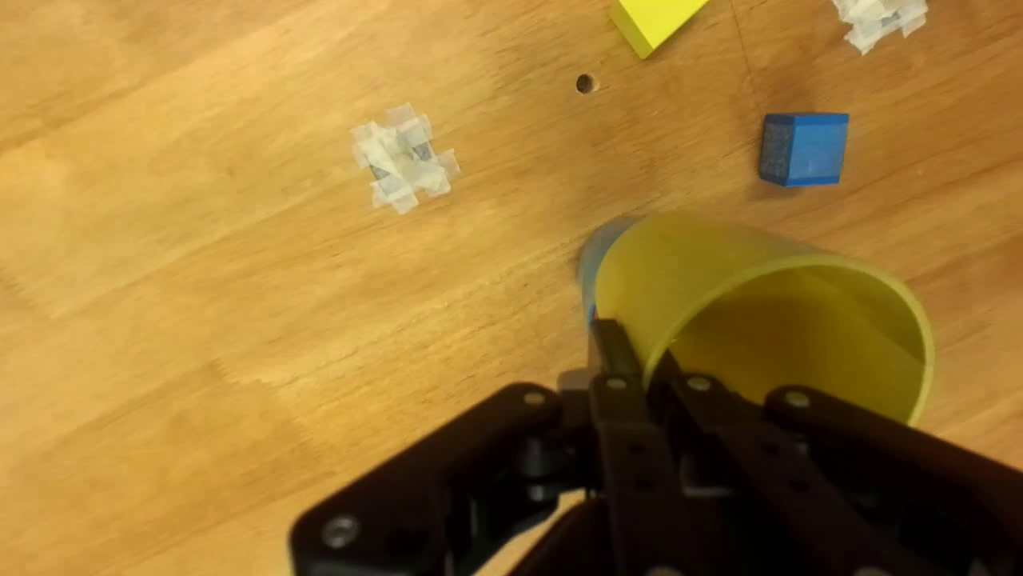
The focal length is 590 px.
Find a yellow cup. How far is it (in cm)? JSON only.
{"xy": [772, 314], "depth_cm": 20.2}
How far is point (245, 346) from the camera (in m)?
0.323
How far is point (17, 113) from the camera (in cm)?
27.3
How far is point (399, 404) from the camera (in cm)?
34.5
